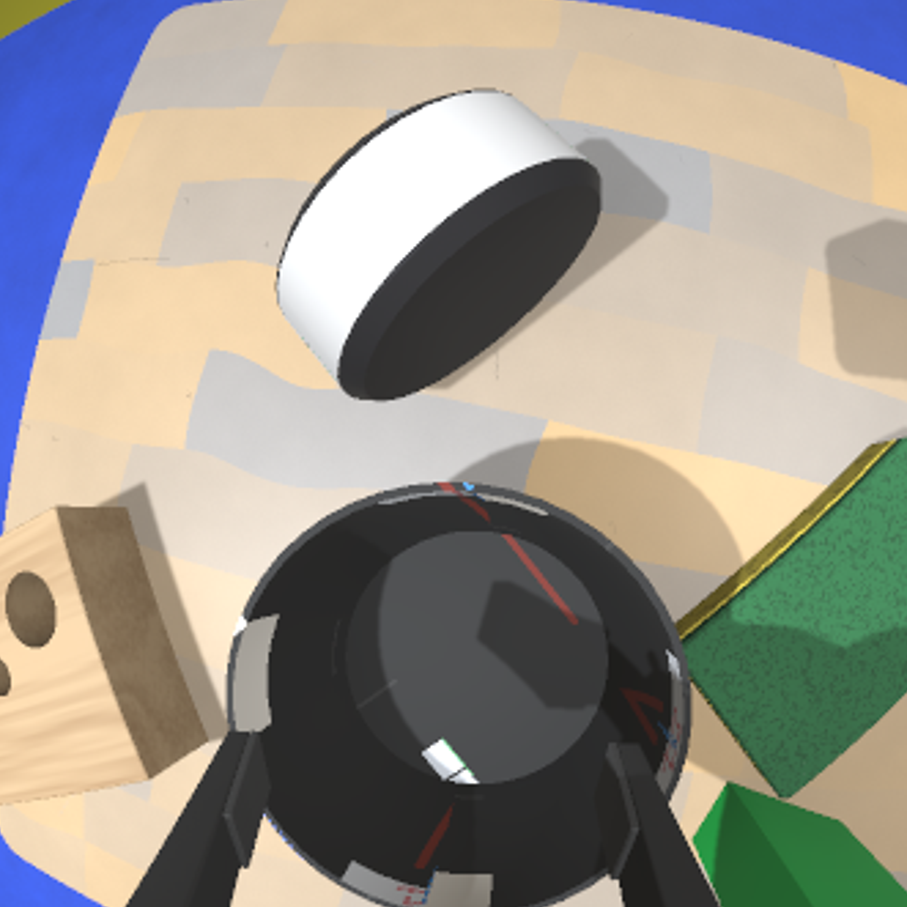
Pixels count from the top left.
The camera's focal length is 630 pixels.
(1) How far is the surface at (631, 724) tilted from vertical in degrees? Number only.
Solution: 12
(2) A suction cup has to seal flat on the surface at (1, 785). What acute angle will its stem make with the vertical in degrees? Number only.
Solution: 0
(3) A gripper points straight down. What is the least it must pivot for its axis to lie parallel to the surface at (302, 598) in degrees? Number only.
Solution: 9
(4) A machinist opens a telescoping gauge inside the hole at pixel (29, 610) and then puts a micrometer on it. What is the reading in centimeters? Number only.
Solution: 2.6
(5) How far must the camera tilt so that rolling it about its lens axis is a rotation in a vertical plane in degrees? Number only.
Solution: 81
